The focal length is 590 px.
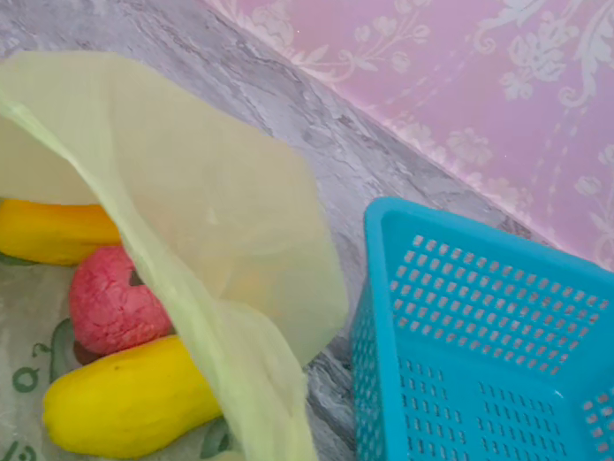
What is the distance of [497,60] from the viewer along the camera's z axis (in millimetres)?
650

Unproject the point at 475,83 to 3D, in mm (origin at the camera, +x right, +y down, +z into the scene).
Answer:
(182, -154, 671)

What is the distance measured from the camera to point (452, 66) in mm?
675

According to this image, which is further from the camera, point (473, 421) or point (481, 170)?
point (481, 170)

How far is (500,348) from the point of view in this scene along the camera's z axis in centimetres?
51.6

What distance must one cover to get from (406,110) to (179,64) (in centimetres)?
27.6

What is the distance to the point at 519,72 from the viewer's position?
0.65 metres

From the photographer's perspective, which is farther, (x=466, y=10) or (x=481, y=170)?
(x=481, y=170)

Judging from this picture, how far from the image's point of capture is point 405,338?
502mm

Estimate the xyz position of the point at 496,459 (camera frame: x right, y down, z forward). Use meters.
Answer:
(0.133, 0.153, 0.473)

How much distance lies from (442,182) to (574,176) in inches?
5.32

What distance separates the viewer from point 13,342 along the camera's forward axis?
368 millimetres

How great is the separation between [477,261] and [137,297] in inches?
10.03

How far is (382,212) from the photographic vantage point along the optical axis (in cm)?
43.1

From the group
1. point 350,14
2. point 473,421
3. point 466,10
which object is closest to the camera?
point 473,421

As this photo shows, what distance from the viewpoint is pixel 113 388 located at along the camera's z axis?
1.084ft

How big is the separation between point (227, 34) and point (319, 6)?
4.56 inches

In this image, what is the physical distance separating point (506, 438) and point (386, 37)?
0.41 m

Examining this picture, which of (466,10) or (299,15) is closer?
(466,10)

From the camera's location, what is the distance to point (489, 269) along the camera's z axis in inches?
18.70

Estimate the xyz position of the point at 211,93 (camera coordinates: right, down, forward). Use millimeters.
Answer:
(-104, -139, 620)

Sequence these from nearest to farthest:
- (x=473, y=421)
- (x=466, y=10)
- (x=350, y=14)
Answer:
(x=473, y=421) → (x=466, y=10) → (x=350, y=14)

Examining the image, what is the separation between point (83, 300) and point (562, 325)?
14.48 inches
